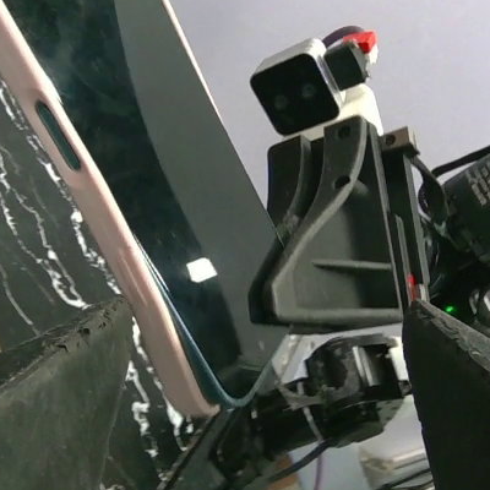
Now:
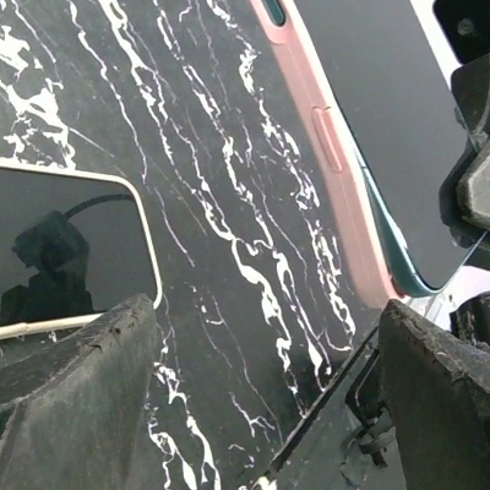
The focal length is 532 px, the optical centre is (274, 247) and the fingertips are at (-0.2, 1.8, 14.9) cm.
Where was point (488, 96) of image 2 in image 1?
[298, 178]
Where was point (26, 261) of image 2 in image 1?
out of view
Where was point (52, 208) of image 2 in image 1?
out of view
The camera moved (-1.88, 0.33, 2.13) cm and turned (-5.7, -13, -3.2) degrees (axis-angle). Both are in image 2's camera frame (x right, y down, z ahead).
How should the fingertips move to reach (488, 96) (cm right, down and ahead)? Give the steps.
Same point in image 1: (298, 178)
Lens distortion: small
Without the rotation = (298, 178) rotated by (5.7, 13, 3.2) degrees = (430, 124)
Parallax in x = 430 - 488 = -58 px
Pixels from centre = 430 - 274 = 156 px
Depth = (focal length * move right - pixels from centre * move ahead) / parallax = (532 * (-1.88) - 156 * 2.13) / (-58) = (-1000.16 - 332.28) / (-58) = -1332.44 / (-58) = 23.0 cm
Right of the camera = (x - centre x) * depth / focal length = (488 - 274) * 23.0 / 532 = 9.3 cm
Down from the camera = (y - centre y) * depth / focal length = (96 - 247) * 23.0 / 532 = -6.5 cm
From the fingertips = (right, down, depth) - fingertips = (9.3, -6.5, 23.0) - (-0.2, 1.8, 14.9) = (9.5, -8.3, 8.1) cm
Is that point where the fingertips would close? no
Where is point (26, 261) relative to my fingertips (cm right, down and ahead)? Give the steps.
Same point in image 1: out of view, so can't triangulate
Estimated depth: about 22.3 cm
Right of the camera = (x - centre x) * depth / focal length = (26 - 274) * 22.3 / 532 = -10.4 cm
Down from the camera = (y - centre y) * depth / focal length = (261 - 247) * 22.3 / 532 = 0.6 cm
From the fingertips = (right, down, depth) - fingertips = (-10.4, 0.6, 22.3) - (-0.2, 1.8, 14.9) = (-10.2, -1.2, 7.4) cm
Is that point where the fingertips would close? no
